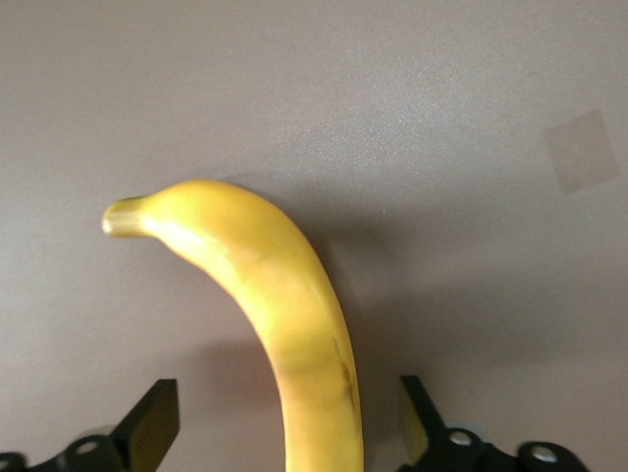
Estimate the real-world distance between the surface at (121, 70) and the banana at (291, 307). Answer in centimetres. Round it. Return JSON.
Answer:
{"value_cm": 13}
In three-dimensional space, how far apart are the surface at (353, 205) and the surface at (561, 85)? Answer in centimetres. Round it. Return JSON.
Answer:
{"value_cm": 10}
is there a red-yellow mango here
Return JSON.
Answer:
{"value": false}
